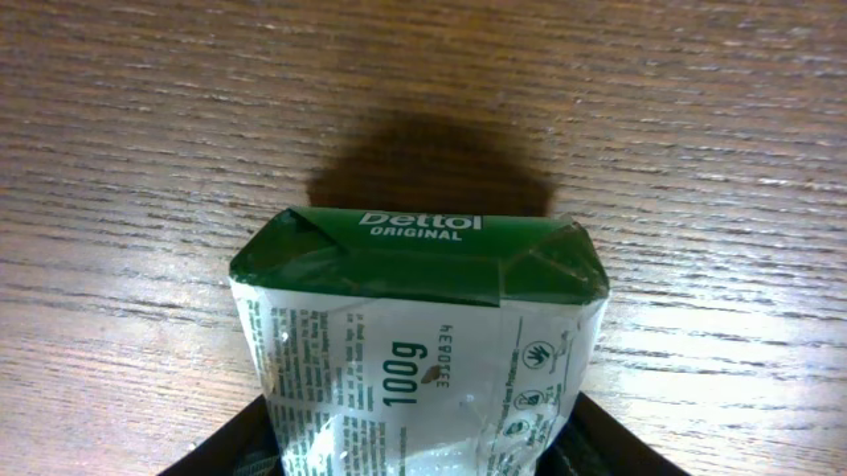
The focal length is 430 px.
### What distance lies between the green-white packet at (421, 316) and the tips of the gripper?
4.4 cm.

